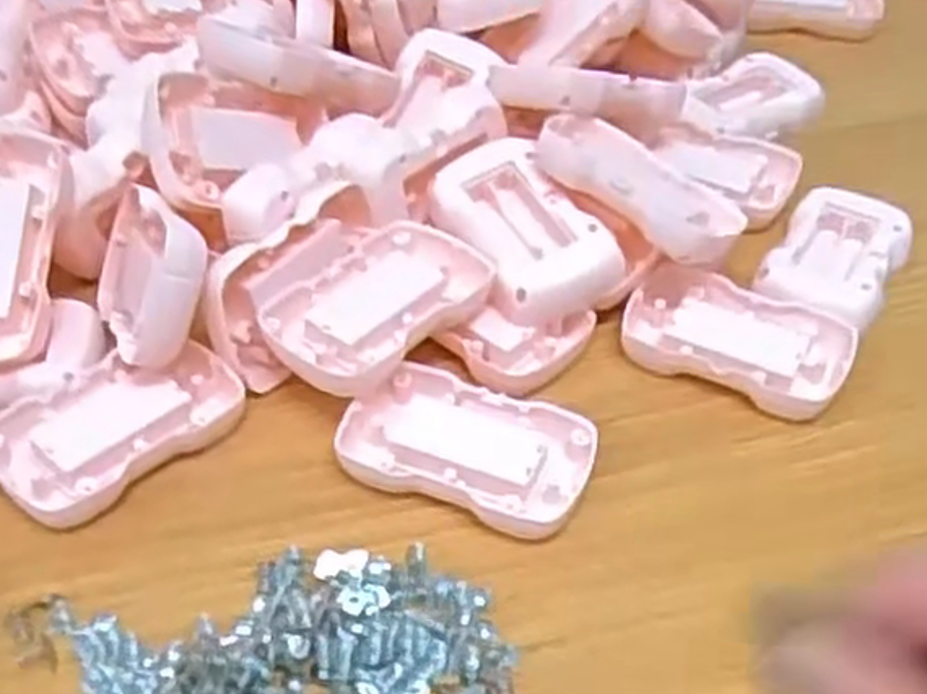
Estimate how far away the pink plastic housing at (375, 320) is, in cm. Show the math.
Endpoints: (292, 373), (468, 244)
Physical size ≈ 8.4 cm
Size in pixels = √((468 − 292)² + (373 − 244)²) = 218 px
Focal length ≈ 1160 px
Distance from the camera = focal length × physical size ÷ size in pixels = 1160 × 8.4 ÷ 218 = 44.7 cm
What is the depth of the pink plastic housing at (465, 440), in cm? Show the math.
Endpoints: (346, 409), (584, 491)
Physical size ≈ 9.1 cm
Size in pixels = √((584 − 346)² + (491 − 409)²) = 252 px
Distance from the camera = focal length × physical size ÷ size in pixels = 1160 × 9.1 ÷ 252 = 41.9 cm
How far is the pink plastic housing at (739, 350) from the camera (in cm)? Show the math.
Endpoints: (627, 302), (845, 382)
Physical size ≈ 9.3 cm
Size in pixels = √((845 − 627)² + (382 − 302)²) = 232 px
Distance from the camera = focal length × physical size ÷ size in pixels = 1160 × 9.3 ÷ 232 = 46.5 cm
